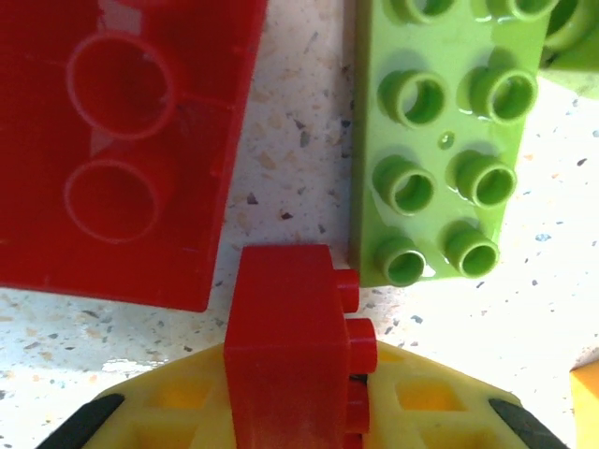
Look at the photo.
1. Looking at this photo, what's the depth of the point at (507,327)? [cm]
approx. 10.5 centimetres
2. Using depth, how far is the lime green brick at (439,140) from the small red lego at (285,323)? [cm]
approx. 4.2 centimetres
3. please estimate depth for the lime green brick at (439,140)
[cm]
approx. 6.6 centimetres
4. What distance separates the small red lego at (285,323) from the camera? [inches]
approx. 2.3 inches
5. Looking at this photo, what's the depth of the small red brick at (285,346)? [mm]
approx. 55 millimetres
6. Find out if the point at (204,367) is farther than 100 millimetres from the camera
no
